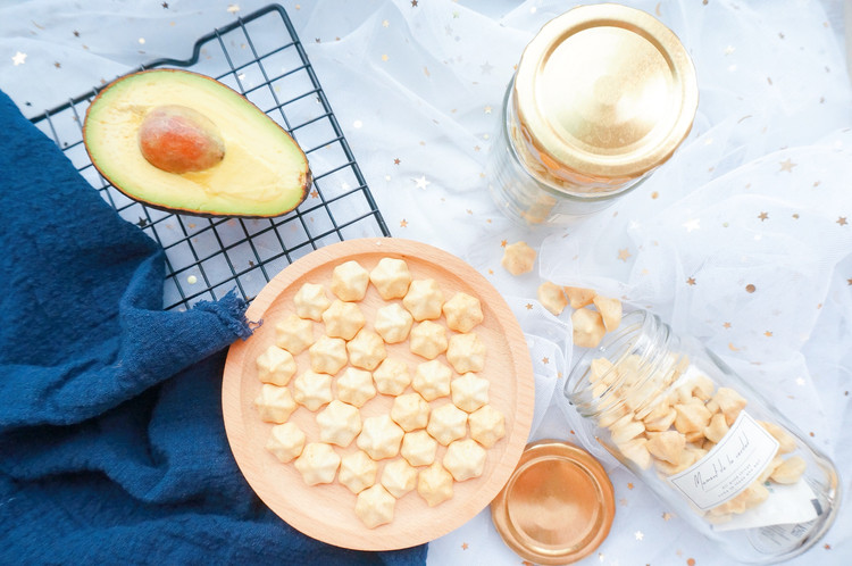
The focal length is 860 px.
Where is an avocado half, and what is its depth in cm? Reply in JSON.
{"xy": [208, 181], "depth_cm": 46.2}
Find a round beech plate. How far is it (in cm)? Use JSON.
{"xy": [335, 497], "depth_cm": 49.6}
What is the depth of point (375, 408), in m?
0.50
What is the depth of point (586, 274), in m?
0.54
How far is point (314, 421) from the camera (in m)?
0.50
